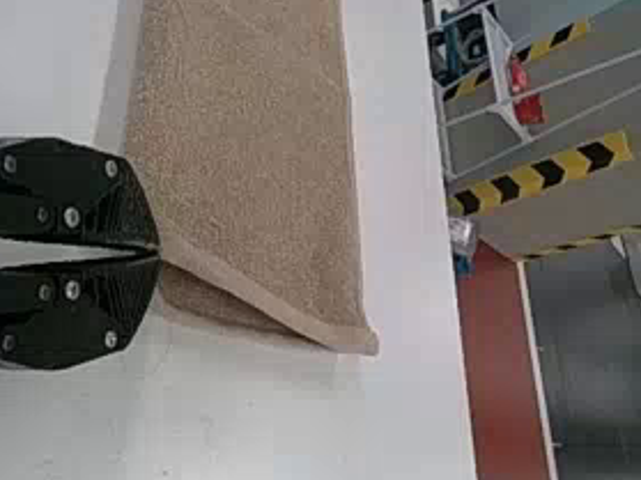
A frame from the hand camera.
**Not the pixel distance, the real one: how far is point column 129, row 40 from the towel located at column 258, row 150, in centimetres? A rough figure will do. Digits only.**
9

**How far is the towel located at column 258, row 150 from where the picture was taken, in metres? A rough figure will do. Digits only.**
0.30

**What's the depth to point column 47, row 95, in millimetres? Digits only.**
223

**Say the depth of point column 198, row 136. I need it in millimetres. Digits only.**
267

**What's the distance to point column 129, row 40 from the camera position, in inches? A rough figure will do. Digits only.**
10

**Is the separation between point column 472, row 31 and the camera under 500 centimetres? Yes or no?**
yes

